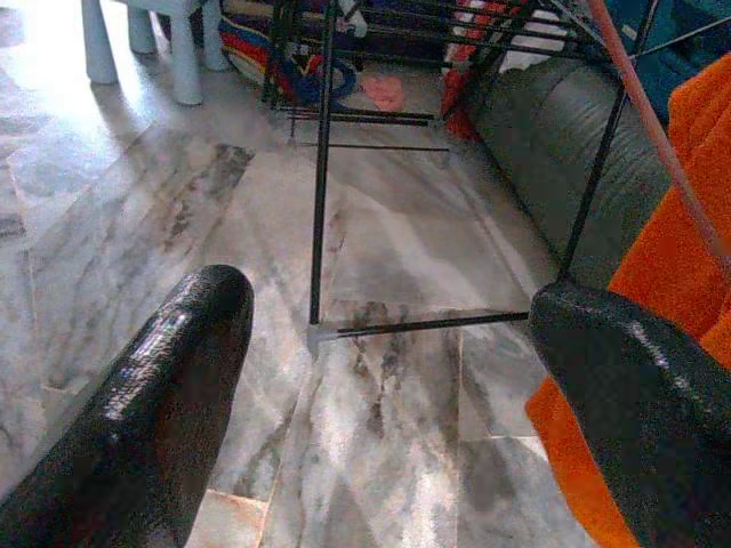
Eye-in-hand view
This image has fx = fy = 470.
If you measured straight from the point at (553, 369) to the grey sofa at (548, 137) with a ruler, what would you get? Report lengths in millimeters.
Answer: 1124 millimeters
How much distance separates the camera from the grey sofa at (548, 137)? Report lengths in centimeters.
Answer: 109.4 centimeters
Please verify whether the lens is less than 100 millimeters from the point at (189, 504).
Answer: Yes
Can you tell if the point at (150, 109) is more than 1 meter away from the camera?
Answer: Yes
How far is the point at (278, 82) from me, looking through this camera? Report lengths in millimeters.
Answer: 1171 millimeters
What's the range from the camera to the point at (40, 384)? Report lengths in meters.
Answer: 0.746 meters
